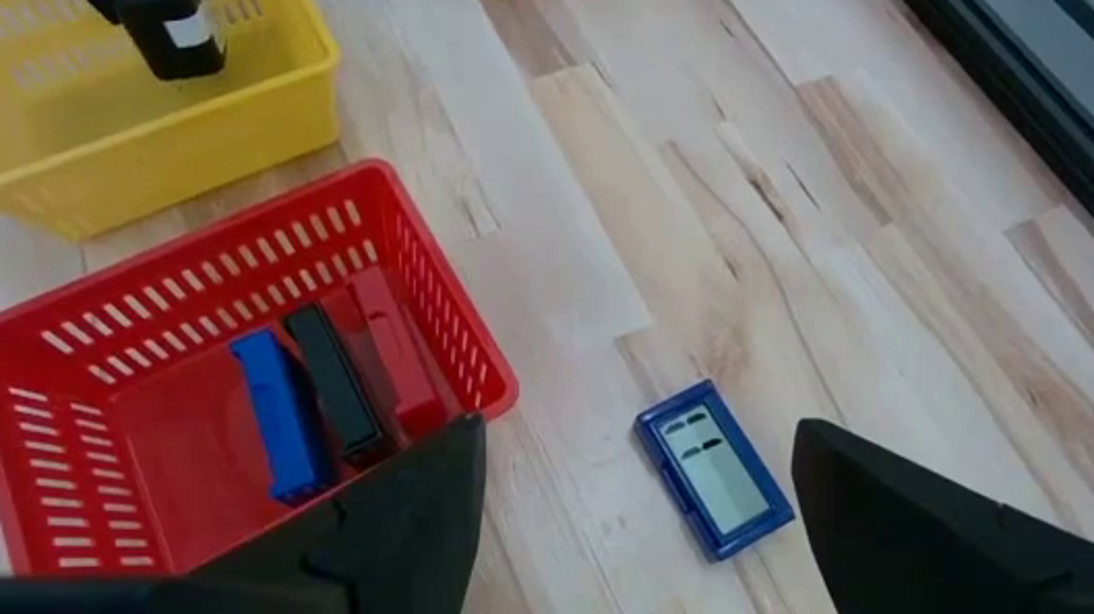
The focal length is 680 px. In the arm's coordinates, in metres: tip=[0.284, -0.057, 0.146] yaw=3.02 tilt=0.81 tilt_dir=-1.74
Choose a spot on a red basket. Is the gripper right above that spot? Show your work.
Red basket: at (108, 391)
Where the gripper would land: (585, 566)
Gap right in the image ≈ -0.188 m
Gap up in the image ≈ 0.062 m
Image right, in the arm's axes = (cos(yaw), sin(yaw)) = (cos(3.02), sin(3.02)) = (-0.993, 0.121)
Image up, in the arm's axes = (-sin(yaw), cos(yaw)) = (-0.121, -0.993)
Move = gap right × image right + gap up × image up = -0.188 × (-0.993, 0.121) + 0.062 × (-0.121, -0.993) = (0.179, -0.084) m
Goal = tip + move = (0.284, -0.057) + (0.179, -0.084) = (0.463, -0.141) m
Length of the move = √(0.179² + (-0.084)²) = 0.198 m
Lined up (within 0.02 m)? 0.198 ≥ 0.02, so no
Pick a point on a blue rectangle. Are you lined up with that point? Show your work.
Blue rectangle: at (755, 509)
Where the gripper would land: (585, 566)
Gap right in the image ≈ 0.064 m
Gap up in the image ≈ 0.020 m
Image right, in the arm's axes = (cos(yaw), sin(yaw)) = (cos(3.02), sin(3.02)) = (-0.993, 0.121)
Image up, in the arm's axes = (-sin(yaw), cos(yaw)) = (-0.121, -0.993)
Move = gap right × image right + gap up × image up = 0.064 × (-0.993, 0.121) + 0.020 × (-0.121, -0.993) = (-0.066, -0.012) m
Goal = tip + move = (0.284, -0.057) + (-0.066, -0.012) = (0.218, -0.069) m
Length of the move = √((-0.066)² + (-0.012)²) = 0.067 m
Lined up (within 0.02 m)? 0.067 ≥ 0.02, so no
